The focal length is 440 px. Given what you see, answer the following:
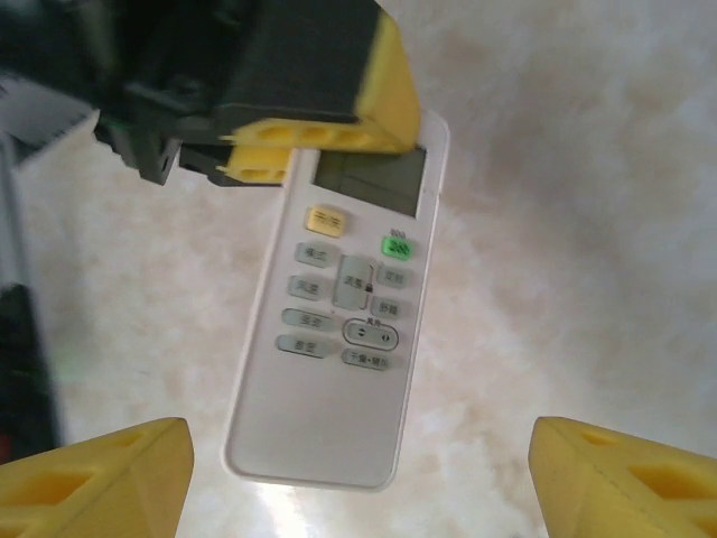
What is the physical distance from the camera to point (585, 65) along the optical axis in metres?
0.324

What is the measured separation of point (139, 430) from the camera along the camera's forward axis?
8.3 centimetres

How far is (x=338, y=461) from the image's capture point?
0.427ft

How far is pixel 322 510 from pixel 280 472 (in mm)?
172

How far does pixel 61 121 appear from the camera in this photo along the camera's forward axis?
520 mm

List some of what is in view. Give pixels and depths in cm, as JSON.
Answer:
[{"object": "white remote control", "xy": [336, 325], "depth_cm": 13.4}]

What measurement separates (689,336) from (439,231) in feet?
0.524

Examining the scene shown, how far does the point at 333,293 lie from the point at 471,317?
173mm

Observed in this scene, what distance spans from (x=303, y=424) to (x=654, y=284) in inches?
9.34

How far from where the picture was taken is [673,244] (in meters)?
0.265

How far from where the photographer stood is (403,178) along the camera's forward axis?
149mm

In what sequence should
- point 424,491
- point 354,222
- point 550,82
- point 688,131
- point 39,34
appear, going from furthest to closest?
1. point 550,82
2. point 688,131
3. point 424,491
4. point 354,222
5. point 39,34

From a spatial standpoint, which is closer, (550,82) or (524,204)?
(524,204)

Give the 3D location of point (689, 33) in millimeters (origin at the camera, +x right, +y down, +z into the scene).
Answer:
(234, -170, 309)

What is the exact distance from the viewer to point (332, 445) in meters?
0.130

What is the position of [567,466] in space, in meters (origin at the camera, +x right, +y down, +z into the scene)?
(0.038, 0.035, 0.079)

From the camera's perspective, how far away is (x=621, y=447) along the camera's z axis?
0.075 metres

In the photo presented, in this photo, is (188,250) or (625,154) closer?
(625,154)
